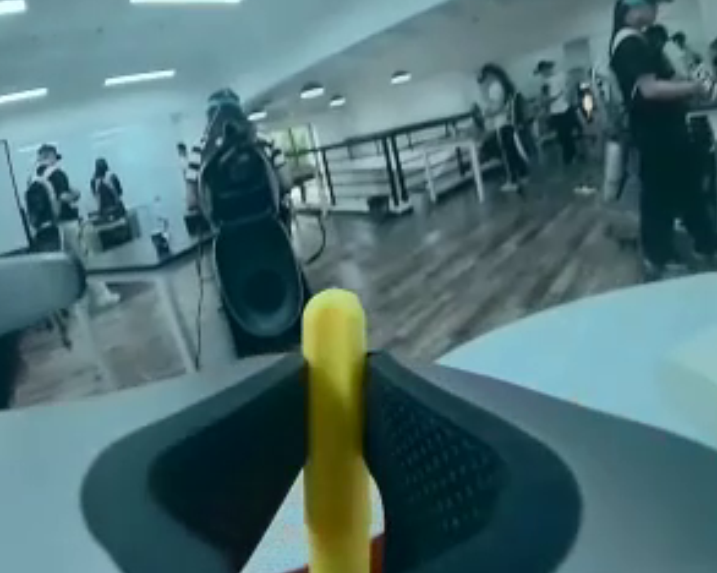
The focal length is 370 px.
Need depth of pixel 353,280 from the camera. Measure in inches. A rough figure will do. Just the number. 109
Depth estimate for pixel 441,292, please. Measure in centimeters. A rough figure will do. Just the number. 230
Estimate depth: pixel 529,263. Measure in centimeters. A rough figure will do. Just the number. 231
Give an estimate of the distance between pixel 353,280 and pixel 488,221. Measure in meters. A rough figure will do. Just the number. 1.36
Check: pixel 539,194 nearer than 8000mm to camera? Yes
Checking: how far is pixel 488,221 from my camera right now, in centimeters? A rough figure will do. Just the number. 319
